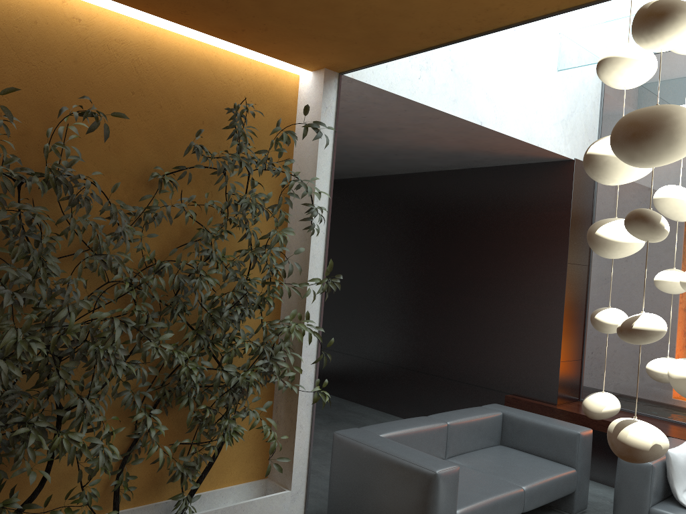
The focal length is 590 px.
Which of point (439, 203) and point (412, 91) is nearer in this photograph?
point (412, 91)

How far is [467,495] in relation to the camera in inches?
149

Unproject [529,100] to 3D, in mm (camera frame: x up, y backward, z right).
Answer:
(1374, -5220, 1639)

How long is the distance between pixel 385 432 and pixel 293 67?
2553 mm

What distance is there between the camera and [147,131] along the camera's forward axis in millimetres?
3178

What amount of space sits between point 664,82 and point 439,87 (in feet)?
8.90

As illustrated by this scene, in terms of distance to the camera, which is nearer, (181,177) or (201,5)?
(201,5)

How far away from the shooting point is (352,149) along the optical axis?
615 cm

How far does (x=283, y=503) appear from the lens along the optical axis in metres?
3.58

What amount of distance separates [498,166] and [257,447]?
162 inches

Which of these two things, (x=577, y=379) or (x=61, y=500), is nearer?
(x=61, y=500)

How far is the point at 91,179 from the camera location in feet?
8.87

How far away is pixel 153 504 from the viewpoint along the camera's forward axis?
129 inches

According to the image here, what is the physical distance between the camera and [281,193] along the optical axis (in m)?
3.40

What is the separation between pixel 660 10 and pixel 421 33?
80.6 inches

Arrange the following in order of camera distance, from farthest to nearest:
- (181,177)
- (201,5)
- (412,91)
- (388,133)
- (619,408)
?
(388,133)
(412,91)
(181,177)
(201,5)
(619,408)

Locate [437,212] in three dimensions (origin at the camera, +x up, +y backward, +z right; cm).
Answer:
(53, -700, 111)

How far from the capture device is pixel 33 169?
2.81 meters

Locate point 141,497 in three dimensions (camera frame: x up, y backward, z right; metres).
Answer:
(-1.31, -3.24, -1.10)

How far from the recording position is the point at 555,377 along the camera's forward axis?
5.78 metres

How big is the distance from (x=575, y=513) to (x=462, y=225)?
10.5 ft

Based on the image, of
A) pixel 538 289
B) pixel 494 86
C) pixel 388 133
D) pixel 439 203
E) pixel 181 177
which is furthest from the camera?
pixel 439 203

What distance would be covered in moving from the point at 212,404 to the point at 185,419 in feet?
0.86
